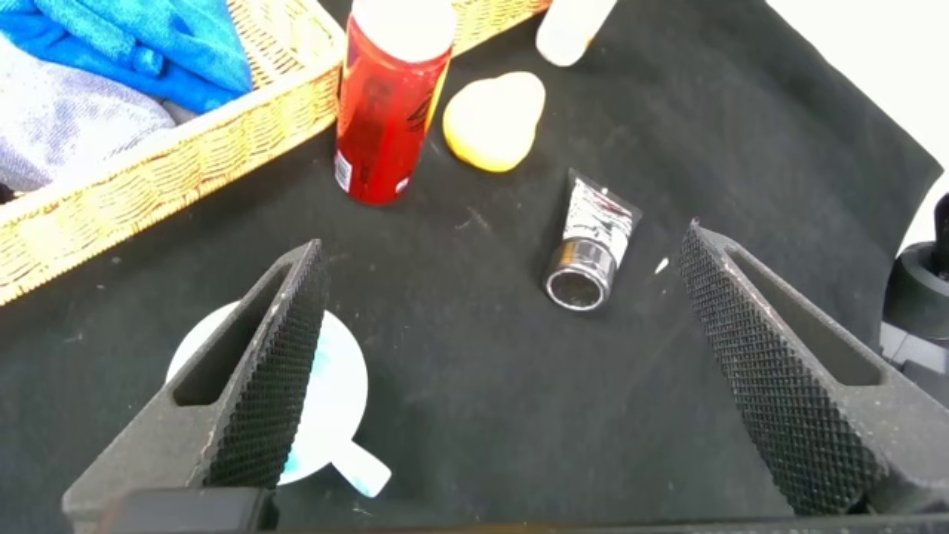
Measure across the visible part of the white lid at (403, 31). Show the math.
Actual size ~ 4.7 cm
Edge pixels: (362, 31), (454, 31)
Size in the image = 454 - 362 = 92 px
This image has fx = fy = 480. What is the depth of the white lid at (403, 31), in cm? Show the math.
Distance from the camera = focal length * actual size / size in the image = 480 * 4.7 / 92 = 24.5 cm
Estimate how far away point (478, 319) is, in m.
0.341
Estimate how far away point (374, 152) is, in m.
0.301
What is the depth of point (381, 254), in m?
0.340
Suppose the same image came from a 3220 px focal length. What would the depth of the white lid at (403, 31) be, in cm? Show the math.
Distance from the camera = focal length * actual size / size in the image = 3220 * 4.7 / 92 = 164.5 cm
